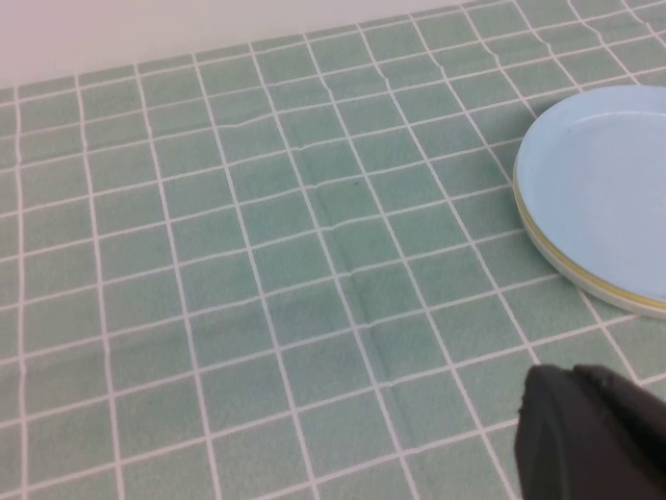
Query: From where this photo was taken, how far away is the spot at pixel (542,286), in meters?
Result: 0.431 m
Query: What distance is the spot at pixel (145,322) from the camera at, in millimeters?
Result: 419 mm
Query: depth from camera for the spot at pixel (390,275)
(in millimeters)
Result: 439 mm
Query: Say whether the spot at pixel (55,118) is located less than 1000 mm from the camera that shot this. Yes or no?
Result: yes
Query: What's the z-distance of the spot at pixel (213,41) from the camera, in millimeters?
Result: 593 mm
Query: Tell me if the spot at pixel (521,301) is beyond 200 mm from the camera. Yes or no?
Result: yes
